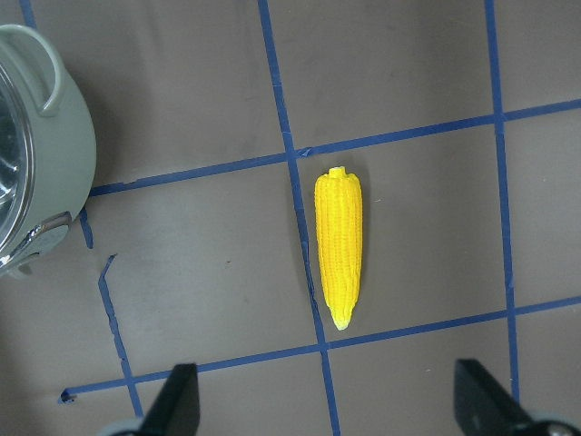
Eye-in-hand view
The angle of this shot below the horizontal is 78°.
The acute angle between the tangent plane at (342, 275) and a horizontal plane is 10°.
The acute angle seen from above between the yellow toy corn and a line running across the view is 88°.
